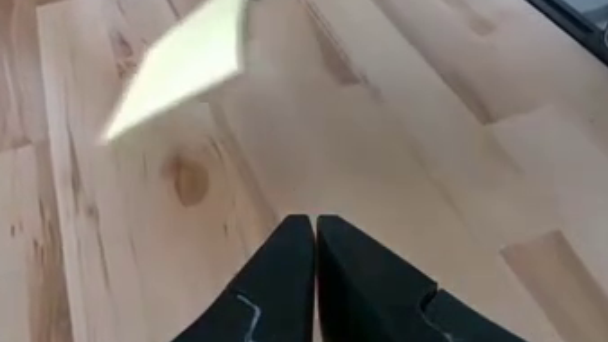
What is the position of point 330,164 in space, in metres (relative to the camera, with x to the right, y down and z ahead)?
(0.013, -0.004, 0.299)

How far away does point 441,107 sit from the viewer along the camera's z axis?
0.327m

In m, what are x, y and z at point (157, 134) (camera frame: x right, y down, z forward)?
(-0.081, -0.020, 0.315)

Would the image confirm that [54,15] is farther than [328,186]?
Yes

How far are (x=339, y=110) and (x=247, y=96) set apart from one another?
0.177ft

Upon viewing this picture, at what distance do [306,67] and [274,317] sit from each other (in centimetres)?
29.6

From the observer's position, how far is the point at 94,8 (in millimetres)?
400

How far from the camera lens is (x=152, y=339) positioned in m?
0.237

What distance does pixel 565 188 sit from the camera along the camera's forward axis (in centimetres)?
28.8

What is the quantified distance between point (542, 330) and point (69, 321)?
0.193 meters

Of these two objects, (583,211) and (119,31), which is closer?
(583,211)

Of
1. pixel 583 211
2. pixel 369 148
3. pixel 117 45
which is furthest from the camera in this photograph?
pixel 117 45

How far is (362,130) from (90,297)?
0.160m

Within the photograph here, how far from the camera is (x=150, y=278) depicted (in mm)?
255

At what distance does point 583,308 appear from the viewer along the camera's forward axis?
0.246 m

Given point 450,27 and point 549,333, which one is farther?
point 450,27

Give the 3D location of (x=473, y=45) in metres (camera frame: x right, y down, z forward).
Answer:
(0.105, -0.078, 0.364)

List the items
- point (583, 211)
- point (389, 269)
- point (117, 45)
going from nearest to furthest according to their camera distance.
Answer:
point (389, 269)
point (583, 211)
point (117, 45)

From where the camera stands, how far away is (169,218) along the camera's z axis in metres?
0.277

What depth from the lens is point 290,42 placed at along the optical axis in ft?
1.214

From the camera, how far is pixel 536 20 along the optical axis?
1.247 ft

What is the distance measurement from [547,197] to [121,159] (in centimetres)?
21.4

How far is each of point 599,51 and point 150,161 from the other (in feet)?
0.880
